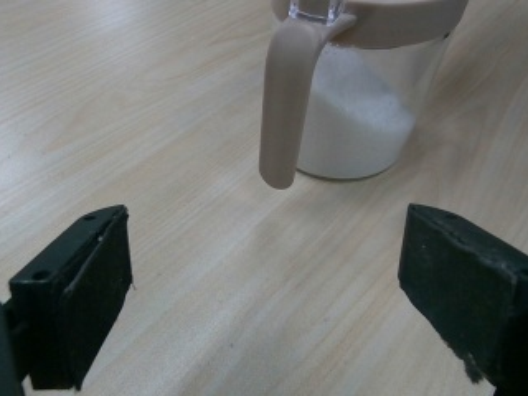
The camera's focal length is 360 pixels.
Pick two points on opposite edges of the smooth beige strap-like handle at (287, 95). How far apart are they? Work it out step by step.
True span ≈ 6.2 cm
Opposite edges: (259, 169), (315, 24)
Apparent span = √((315 - 259)² + (169 - 24)²) = 155 px
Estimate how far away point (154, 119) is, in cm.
23.5
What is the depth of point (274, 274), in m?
0.159
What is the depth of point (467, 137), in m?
0.215
